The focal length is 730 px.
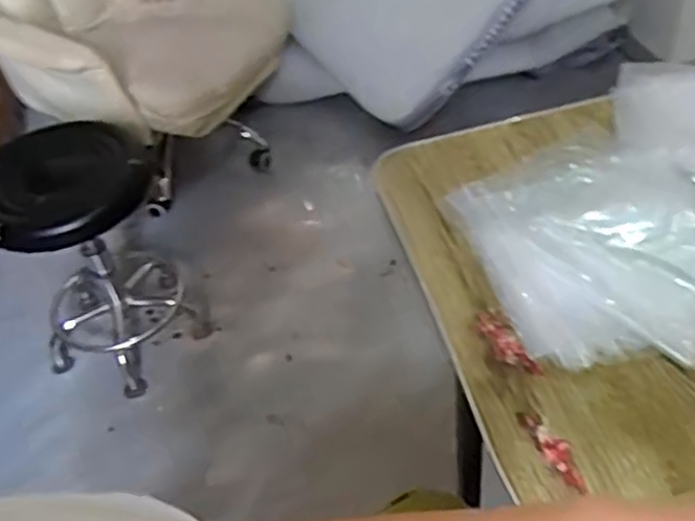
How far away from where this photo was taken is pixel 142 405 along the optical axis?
5.312 feet

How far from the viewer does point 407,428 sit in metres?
1.440

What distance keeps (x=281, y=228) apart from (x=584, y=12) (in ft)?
3.227

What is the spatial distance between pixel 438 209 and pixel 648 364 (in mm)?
247

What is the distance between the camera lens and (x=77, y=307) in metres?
1.796

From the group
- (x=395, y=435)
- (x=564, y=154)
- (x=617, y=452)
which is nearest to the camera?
(x=617, y=452)

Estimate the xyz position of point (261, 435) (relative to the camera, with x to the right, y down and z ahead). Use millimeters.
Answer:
(-181, 368, 1538)

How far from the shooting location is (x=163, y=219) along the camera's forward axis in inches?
82.67

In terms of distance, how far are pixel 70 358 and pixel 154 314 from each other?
21.2 cm

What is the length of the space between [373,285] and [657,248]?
1090 millimetres

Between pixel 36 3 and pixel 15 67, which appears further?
pixel 36 3

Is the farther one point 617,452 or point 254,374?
point 254,374

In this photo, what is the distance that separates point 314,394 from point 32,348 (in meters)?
0.722

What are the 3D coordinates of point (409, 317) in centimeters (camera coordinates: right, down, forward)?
(13.3, 12.2, 155.9)

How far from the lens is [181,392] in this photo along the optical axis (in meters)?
1.597

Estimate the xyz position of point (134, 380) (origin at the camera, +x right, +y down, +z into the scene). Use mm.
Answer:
(-465, 262, 1602)

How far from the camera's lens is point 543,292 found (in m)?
0.643

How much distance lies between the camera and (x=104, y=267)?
5.753ft

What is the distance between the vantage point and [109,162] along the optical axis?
1.414m

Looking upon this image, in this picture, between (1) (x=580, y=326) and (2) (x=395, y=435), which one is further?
(2) (x=395, y=435)

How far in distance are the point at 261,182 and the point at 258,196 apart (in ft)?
0.147

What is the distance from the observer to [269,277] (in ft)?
6.010

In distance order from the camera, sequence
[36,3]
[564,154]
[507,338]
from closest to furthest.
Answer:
[507,338] → [564,154] → [36,3]
